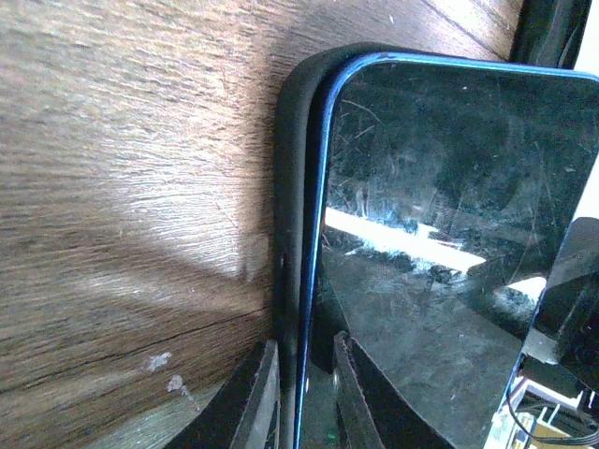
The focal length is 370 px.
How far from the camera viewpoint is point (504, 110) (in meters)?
0.089

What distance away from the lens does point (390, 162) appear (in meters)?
0.081

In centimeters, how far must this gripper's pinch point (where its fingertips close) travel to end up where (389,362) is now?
2.8

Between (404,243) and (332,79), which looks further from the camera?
(404,243)

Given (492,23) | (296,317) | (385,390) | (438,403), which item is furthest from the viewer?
(492,23)

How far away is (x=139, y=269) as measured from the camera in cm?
6.6

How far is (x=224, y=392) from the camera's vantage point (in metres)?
0.065

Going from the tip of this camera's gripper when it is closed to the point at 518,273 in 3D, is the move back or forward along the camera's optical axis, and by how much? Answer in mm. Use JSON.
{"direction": "forward", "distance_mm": 22}

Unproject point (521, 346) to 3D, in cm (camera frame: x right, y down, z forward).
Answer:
(8.1, 4.4, 13.4)

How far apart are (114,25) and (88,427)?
0.069m

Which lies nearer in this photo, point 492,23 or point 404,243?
point 404,243

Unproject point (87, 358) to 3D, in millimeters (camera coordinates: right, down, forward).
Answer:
(-38, 23, 63)

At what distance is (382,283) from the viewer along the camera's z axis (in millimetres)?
93

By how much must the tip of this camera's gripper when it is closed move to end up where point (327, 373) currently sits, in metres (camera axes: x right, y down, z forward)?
(0.006, 0.004, 0.002)

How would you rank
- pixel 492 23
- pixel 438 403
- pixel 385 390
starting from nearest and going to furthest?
pixel 385 390 → pixel 438 403 → pixel 492 23

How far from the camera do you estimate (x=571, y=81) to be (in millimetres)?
93

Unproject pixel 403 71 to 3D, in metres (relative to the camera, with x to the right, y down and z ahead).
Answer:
(0.020, -0.032, 0.074)

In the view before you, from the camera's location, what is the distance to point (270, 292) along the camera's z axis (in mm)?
94

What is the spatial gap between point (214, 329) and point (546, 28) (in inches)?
7.33

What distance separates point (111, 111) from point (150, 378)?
0.052 metres

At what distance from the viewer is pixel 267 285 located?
0.092 metres

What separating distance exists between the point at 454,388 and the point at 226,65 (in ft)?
0.408

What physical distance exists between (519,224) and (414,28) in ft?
0.217

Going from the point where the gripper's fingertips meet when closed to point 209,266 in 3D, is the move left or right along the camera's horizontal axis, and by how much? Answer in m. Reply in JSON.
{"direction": "left", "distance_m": 0.020}

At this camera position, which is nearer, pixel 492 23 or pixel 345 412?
pixel 345 412

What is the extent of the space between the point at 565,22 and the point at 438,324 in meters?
0.200

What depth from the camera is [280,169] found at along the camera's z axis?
7.8cm
